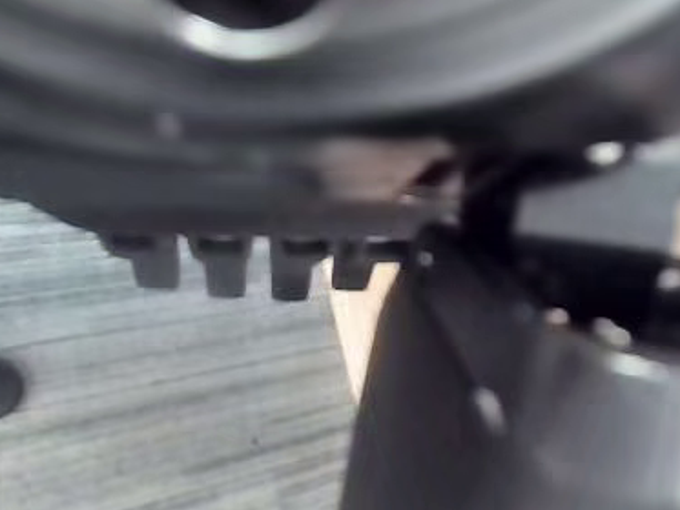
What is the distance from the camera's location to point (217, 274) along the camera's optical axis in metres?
0.124

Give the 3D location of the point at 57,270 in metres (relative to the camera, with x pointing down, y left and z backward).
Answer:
(0.016, 0.291, -0.534)

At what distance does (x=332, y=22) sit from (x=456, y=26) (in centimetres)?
1.0

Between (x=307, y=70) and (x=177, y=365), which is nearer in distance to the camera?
(x=307, y=70)

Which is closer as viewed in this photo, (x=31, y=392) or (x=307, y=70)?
(x=307, y=70)

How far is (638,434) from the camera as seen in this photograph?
4.3 cm

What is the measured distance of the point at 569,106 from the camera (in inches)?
2.07

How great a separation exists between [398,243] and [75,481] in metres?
0.550

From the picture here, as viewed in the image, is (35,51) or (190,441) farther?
(190,441)

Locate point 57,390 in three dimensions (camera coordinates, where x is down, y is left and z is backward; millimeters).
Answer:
(137, 285, -516)

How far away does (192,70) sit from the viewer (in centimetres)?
4.9

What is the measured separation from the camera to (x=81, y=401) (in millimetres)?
525

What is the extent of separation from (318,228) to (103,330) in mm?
537

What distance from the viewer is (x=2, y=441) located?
48.7 cm

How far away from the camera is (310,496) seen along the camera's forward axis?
0.622 meters

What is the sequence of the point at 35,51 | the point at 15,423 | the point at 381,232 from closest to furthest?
the point at 35,51 → the point at 381,232 → the point at 15,423

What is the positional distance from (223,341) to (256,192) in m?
0.565

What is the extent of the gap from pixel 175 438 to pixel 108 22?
22.90 inches

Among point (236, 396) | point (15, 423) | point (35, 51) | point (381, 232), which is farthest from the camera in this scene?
point (236, 396)

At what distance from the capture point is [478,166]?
0.195ft

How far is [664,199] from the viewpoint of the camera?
5.6cm

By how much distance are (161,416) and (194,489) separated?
0.088 m

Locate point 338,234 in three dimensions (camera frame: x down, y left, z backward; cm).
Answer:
(-0.3, 0.0, -7.6)
